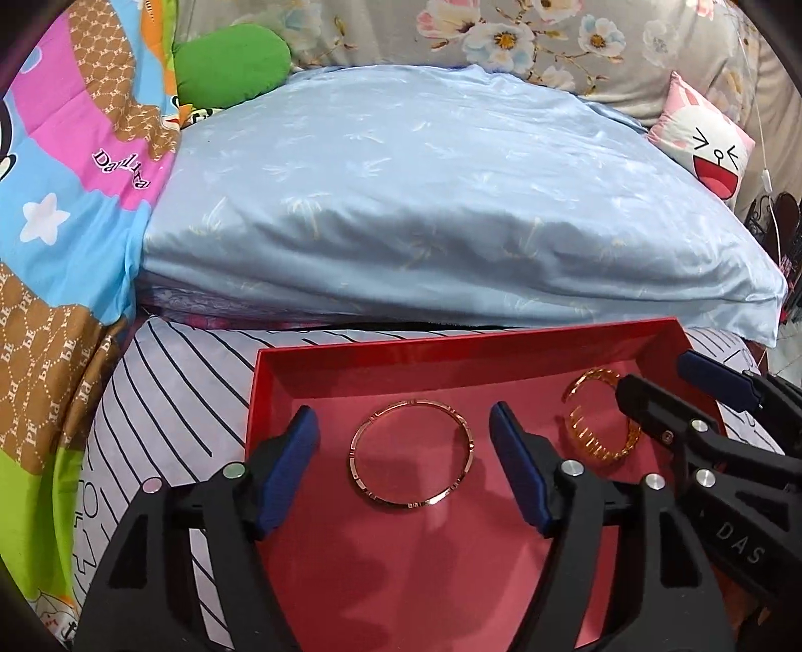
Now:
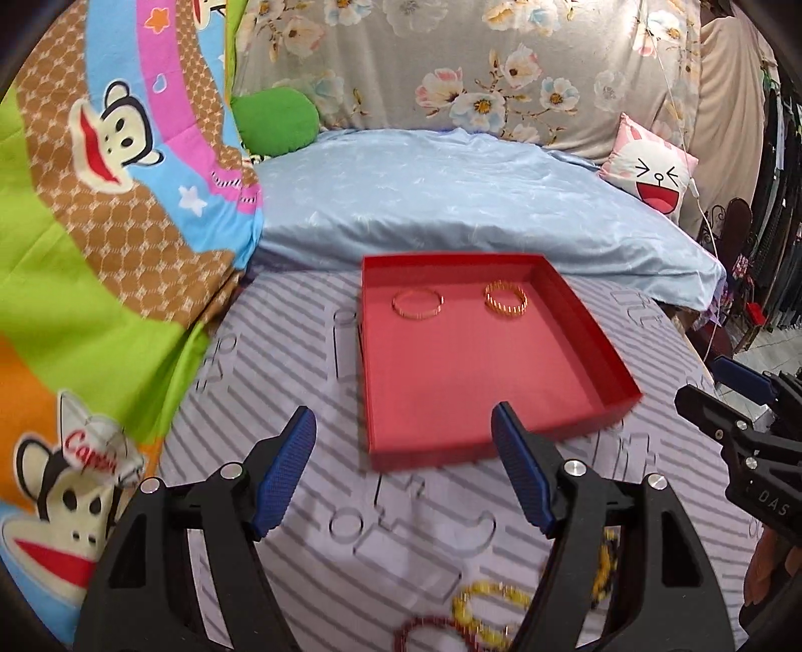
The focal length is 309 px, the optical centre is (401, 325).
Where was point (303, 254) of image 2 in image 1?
[212, 276]
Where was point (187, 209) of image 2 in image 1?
[32, 240]
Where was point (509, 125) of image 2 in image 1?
[537, 66]
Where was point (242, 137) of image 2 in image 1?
[181, 89]
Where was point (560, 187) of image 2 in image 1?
[619, 152]
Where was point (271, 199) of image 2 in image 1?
[181, 175]
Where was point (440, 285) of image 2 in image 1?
[464, 395]
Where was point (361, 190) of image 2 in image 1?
[318, 145]
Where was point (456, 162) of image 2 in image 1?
[477, 103]
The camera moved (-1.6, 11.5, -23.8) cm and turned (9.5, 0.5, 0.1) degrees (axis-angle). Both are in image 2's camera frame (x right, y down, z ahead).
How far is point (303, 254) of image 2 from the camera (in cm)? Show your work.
Same point in image 1: (212, 276)
Lens distortion: too large to triangulate
Depth ≈ 48.3 cm
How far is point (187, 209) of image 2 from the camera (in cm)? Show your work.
Same point in image 1: (32, 240)
Lens distortion: too large to triangulate
Depth ≈ 35.6 cm
